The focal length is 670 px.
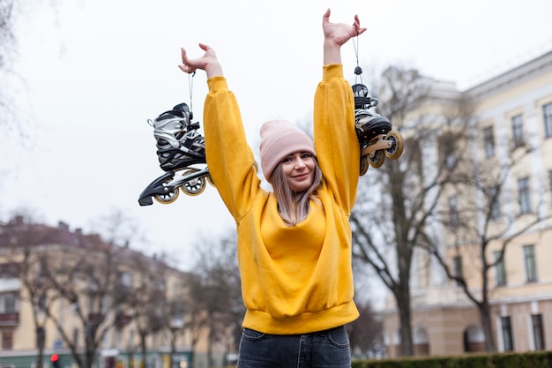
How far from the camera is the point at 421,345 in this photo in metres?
38.9

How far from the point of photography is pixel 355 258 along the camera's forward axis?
2453 cm

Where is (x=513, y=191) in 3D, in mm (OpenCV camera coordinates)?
(9390, 314, 26672)

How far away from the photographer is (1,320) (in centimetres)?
4650

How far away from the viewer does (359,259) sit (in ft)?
80.6

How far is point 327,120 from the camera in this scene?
3.30 meters

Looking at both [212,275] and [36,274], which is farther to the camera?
[212,275]

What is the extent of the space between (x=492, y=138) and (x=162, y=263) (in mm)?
20231

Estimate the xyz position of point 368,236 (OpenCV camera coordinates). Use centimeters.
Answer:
(323, 182, 2367)

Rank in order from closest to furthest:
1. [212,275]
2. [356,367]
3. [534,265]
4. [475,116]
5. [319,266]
[319,266] < [356,367] < [475,116] < [534,265] < [212,275]

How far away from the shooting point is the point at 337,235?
3094mm

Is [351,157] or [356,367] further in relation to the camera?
[356,367]

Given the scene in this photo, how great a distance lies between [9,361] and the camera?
153 ft

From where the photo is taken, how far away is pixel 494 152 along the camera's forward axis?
3316 centimetres

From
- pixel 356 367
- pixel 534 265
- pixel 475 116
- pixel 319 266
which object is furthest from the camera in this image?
pixel 534 265

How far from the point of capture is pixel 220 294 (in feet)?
127

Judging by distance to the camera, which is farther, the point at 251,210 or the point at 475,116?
the point at 475,116

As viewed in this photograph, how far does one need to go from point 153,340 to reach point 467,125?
42707 millimetres

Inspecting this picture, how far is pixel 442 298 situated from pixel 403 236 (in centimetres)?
1480

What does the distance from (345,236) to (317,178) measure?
0.33 meters

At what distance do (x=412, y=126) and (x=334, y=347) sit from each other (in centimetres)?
2209

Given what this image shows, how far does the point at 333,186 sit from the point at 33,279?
3039cm

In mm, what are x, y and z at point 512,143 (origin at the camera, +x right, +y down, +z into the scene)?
(9229, -1581, 26312)
